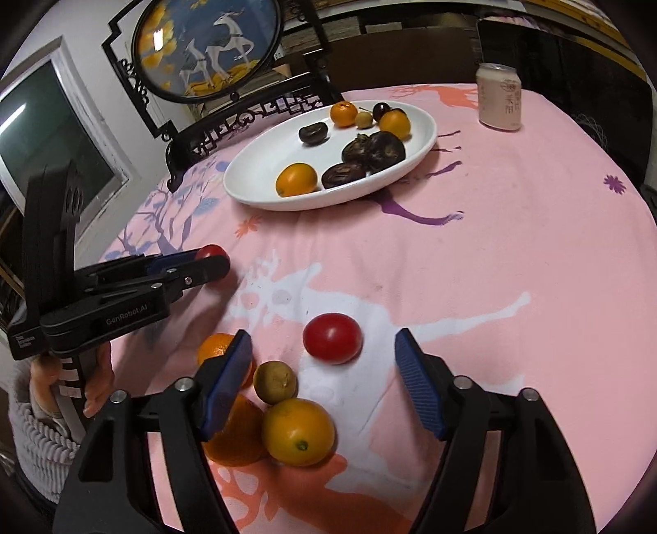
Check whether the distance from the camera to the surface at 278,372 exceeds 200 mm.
No.
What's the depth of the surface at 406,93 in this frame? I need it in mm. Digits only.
387
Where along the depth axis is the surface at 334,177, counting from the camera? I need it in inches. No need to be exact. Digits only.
8
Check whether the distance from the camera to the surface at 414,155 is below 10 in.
Yes.
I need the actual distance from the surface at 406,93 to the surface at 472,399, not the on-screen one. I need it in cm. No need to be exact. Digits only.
51
